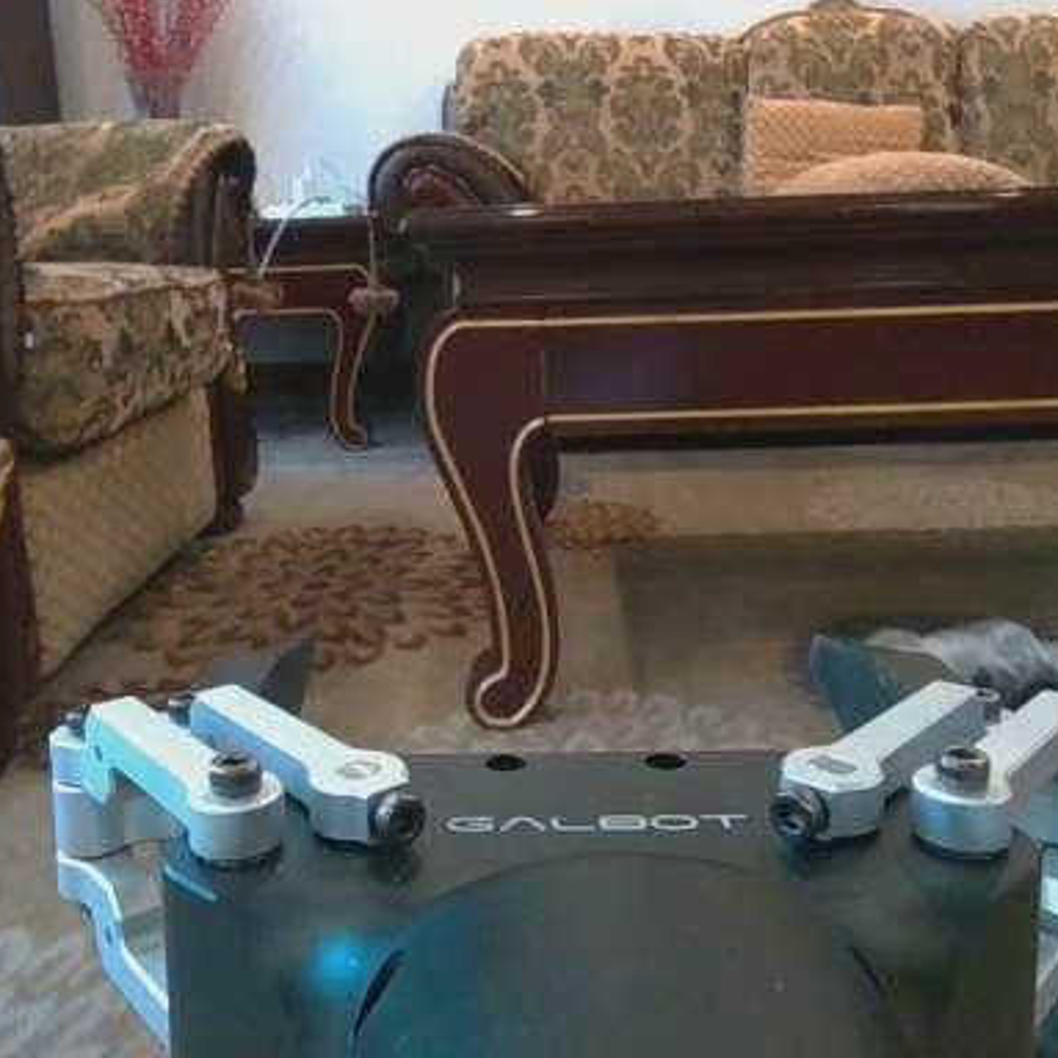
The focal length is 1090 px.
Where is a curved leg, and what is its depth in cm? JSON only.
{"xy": [490, 443], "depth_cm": 104.3}
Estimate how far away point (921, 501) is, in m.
1.845
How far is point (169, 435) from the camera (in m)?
1.520
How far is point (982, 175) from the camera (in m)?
2.146
